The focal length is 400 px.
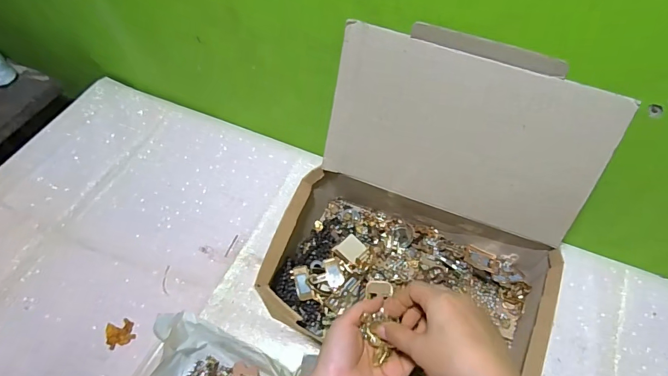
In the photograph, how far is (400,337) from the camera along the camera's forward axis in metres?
0.322

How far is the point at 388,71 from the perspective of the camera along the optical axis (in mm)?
461

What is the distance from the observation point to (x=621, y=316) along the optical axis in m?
0.516

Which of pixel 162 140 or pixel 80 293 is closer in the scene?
pixel 80 293

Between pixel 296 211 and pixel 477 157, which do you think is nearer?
pixel 477 157

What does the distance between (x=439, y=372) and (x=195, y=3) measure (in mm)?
532

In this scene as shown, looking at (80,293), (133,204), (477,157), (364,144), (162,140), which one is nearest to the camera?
(477,157)

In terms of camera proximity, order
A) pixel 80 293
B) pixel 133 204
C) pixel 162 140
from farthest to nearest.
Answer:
pixel 162 140
pixel 133 204
pixel 80 293

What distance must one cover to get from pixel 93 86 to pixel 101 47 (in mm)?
73

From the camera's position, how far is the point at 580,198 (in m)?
0.425

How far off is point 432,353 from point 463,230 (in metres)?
0.275

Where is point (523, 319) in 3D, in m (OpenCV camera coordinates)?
(0.251, 0.173, 0.504)

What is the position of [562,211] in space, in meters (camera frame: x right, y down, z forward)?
(0.264, 0.027, 0.438)

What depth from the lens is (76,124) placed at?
73.9 cm

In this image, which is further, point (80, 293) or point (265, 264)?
point (80, 293)

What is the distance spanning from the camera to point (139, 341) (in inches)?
21.65

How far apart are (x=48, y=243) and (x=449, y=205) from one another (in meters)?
0.581

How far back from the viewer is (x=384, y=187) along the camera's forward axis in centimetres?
52.8

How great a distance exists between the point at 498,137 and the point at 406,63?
5.25 inches

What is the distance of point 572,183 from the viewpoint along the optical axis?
422 mm

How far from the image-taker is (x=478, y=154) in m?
0.460

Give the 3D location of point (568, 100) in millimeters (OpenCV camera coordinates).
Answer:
(241, -90, 394)

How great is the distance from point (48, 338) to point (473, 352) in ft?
1.788
